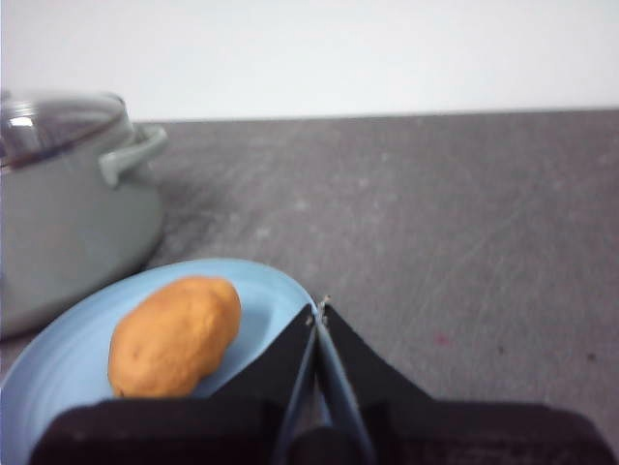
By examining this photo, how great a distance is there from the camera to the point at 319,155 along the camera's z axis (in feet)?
2.038

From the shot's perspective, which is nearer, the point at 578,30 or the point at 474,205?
the point at 474,205

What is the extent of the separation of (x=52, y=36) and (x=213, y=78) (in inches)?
12.49

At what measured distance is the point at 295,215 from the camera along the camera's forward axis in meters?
0.474

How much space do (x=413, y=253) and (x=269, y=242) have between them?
0.140 metres

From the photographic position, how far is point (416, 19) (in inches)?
26.25

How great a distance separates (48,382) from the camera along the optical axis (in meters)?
0.290

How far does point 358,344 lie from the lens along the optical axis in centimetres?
10.3

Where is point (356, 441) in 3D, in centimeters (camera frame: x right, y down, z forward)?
(0.7, 3.8, 7.8)

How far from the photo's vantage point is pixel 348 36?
704 millimetres

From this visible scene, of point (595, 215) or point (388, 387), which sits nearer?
point (388, 387)

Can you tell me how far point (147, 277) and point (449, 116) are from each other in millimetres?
545

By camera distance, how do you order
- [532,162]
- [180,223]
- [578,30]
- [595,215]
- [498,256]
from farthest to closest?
[578,30], [532,162], [180,223], [595,215], [498,256]

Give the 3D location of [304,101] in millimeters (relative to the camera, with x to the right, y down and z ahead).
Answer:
(-24, -233, 782)

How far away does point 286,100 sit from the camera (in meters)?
0.789

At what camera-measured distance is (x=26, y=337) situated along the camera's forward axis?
336 millimetres

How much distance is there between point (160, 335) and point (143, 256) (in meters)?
0.157
